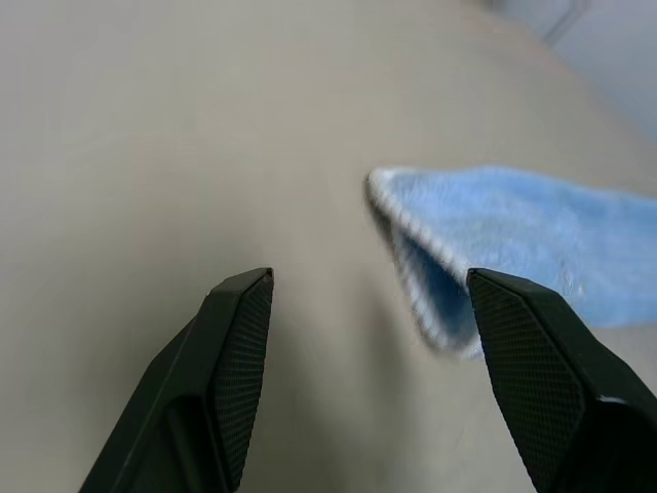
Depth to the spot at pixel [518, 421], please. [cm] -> 8 cm or so.
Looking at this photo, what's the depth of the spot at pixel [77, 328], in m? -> About 0.10 m.
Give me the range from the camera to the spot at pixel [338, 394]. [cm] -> Roughly 13 cm.
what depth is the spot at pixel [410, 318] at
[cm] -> Roughly 17 cm.
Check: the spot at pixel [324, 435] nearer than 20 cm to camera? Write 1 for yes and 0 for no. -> 1
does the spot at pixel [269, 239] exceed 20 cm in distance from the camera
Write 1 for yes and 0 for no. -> 0
